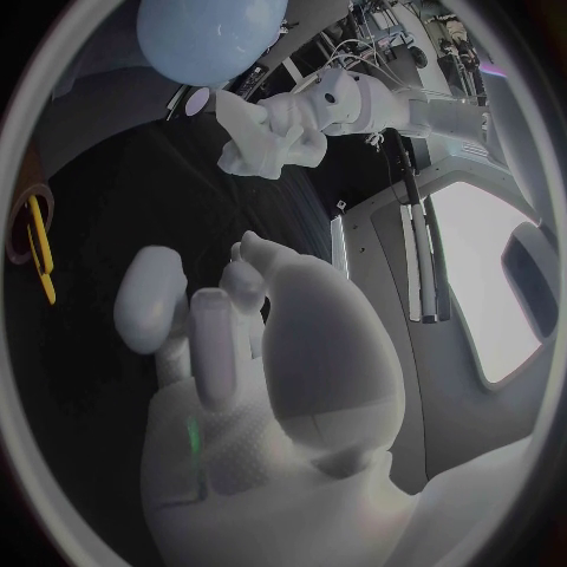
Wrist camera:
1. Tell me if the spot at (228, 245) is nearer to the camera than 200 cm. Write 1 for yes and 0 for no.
1
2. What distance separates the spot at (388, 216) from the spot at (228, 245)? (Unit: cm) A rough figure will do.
Somewhere around 223 cm.
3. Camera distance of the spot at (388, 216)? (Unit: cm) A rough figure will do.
I'd say 188 cm.
